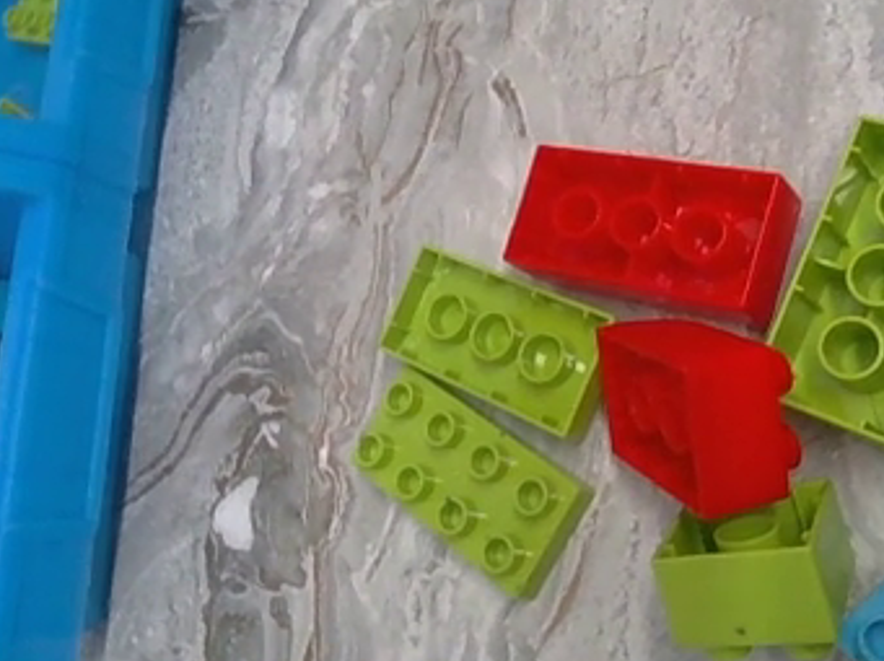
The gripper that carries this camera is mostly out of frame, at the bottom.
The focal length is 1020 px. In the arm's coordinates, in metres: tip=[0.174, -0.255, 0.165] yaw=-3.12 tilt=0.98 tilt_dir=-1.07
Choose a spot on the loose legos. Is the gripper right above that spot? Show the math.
Loose legos: at (696, 408)
Where the gripper would land: (831, 644)
Offset right in the image ~ -0.014 m
Offset up in the image ~ 0.042 m
Image right, in the arm's axes = (cos(yaw), sin(yaw)) = (cos(-3.12), sin(-3.12)) = (-1.000, -0.022)
Image up, in the arm's axes = (-sin(yaw), cos(yaw)) = (0.022, -1.000)
Move = offset right * image right + offset up * image up = -0.014 * (-1.000, -0.022) + 0.042 * (0.022, -1.000) = (0.015, -0.042) m
Goal = tip + move = (0.174, -0.255) + (0.015, -0.042) = (0.189, -0.297) m
Length of the move = sqrt(0.015**2 + (-0.042)**2) = 0.045 m
Lined up (within 0.02 m)? 0.045 >= 0.02, so no
